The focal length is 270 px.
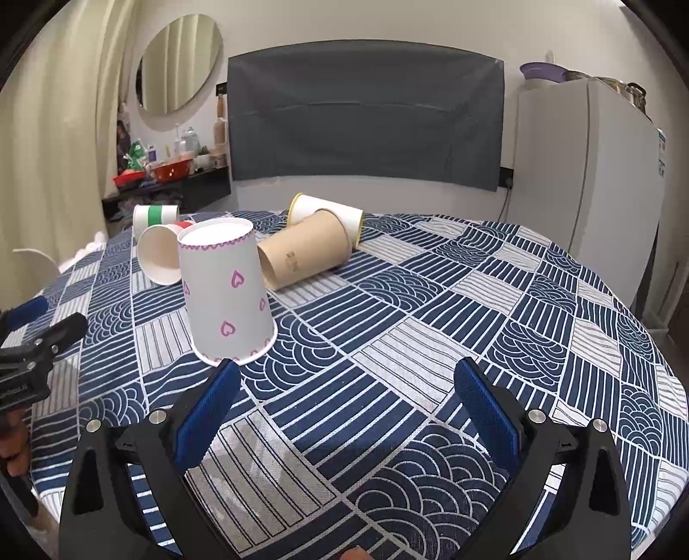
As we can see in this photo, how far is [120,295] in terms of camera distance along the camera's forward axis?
0.248 metres

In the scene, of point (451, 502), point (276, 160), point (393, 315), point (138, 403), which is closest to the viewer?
point (451, 502)

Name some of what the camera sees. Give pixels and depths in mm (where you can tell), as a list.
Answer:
- white fridge [586,172]
- brown kraft cup [304,250]: 250 mm
- round table [560,344]: 187 mm

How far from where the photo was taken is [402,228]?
0.446m

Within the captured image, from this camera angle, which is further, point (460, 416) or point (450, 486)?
point (460, 416)

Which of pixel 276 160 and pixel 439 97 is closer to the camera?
pixel 439 97

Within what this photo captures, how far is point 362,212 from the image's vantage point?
33.6 cm

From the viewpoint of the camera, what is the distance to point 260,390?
16.0cm

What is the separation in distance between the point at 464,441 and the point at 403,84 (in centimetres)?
109.7

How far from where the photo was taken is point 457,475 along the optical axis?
0.349 ft

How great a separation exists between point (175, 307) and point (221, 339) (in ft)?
0.381

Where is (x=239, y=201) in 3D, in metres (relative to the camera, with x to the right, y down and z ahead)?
(-0.481, -0.391, 1.119)

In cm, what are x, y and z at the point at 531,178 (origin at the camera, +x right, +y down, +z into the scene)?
(70.8, -40.5, 75.1)

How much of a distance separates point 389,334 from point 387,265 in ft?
0.413

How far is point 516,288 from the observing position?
276 mm

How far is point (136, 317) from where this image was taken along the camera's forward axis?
215 mm

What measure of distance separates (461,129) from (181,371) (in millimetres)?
1123

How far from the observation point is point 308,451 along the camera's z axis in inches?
4.89
